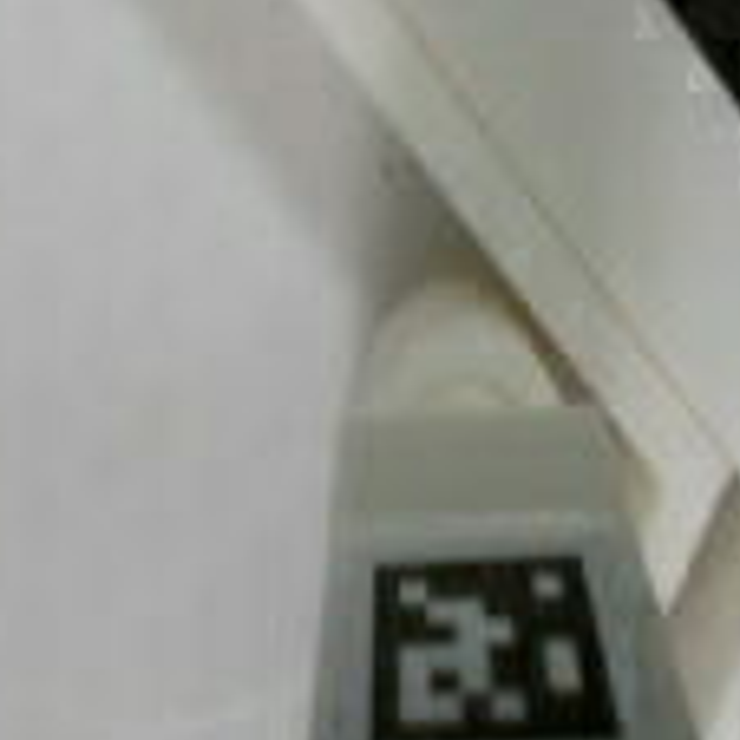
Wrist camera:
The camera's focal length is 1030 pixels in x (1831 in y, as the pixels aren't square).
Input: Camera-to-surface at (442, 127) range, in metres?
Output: about 0.131 meters
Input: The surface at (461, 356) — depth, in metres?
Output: about 0.143 meters
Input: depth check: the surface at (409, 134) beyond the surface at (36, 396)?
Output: nope
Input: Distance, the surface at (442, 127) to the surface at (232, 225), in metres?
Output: about 0.040 meters
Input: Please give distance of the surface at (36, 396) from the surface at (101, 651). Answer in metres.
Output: about 0.024 meters
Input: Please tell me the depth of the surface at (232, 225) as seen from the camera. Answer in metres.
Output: about 0.157 meters
